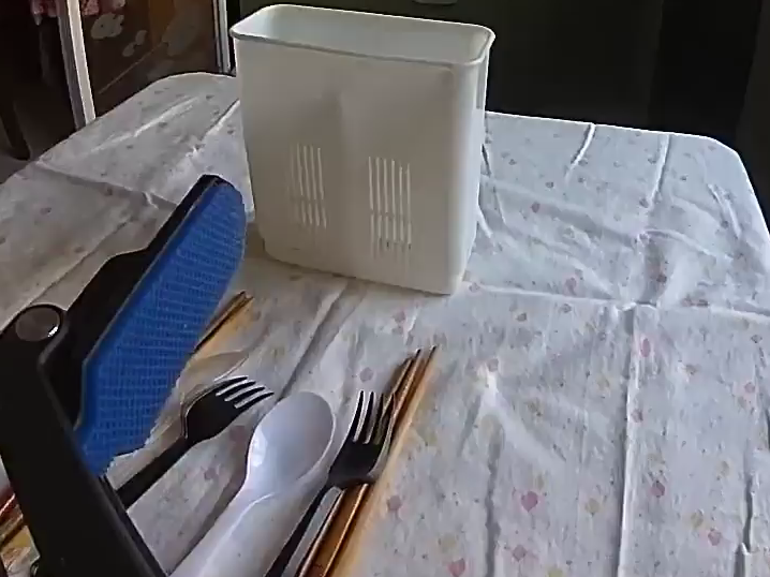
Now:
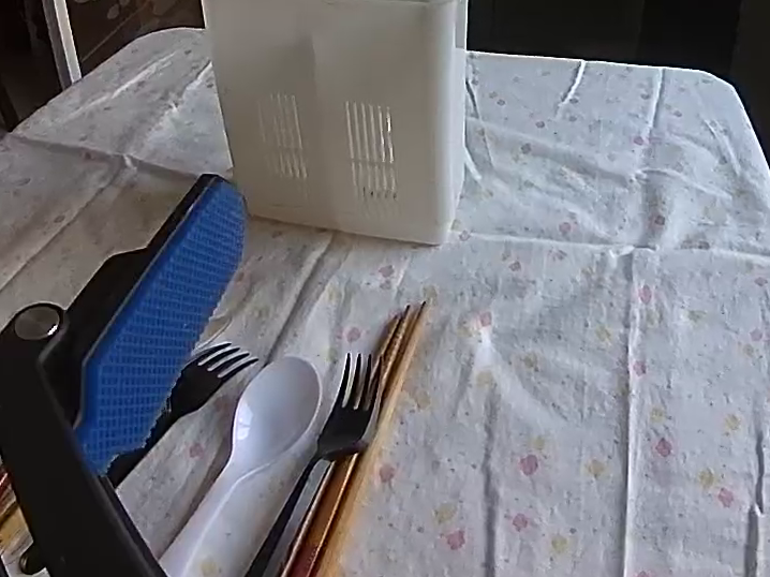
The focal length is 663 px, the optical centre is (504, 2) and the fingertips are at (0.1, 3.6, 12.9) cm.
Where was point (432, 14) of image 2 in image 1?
[456, 78]
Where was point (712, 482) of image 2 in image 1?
[702, 522]
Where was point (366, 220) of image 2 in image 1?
[381, 268]
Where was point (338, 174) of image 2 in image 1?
[356, 224]
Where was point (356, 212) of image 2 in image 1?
[372, 261]
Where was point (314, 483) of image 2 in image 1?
[324, 511]
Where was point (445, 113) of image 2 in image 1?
[463, 171]
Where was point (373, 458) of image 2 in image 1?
[381, 490]
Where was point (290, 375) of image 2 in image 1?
[304, 410]
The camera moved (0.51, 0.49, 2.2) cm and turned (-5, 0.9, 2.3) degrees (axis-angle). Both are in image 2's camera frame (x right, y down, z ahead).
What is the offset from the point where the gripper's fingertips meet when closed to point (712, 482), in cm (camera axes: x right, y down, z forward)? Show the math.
In image 1: (702, 522)
Lens distortion: too large to triangulate
Depth by eye: about 21.7 cm
Right of the camera: about 8.9 cm
Down from the camera: about 20.4 cm
Offset = (right, down, depth) - fingertips = (8.9, 20.4, 21.7) - (0.1, 3.6, 12.9) = (8.8, 16.8, 8.8) cm
Between the fingers? no
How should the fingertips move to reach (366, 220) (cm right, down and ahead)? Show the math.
In image 1: (381, 268)
Lens distortion: noticeable, but triangulation still works here
Corrected for the turn = (381, 268) rotated by (5, -0.9, -2.3) degrees = (383, 208)
Parallax in x = 383 - 366 = 17 px
Pixels from centre = 383 - 504 = -121 px
Depth = (focal length * move right - pixels from centre * move ahead) / parallax = (663 * 0.51 - (-121) * 2.2) / 17 = (338.13 - (-266.2)) / 17 = 604.33 / 17 = 35.5 cm
Right of the camera: about -7.8 cm
Down from the camera: about 12.3 cm
Offset = (right, down, depth) - fingertips = (-7.8, 12.3, 35.5) - (0.1, 3.6, 12.9) = (-7.9, 8.7, 22.6) cm
Between the fingers? no
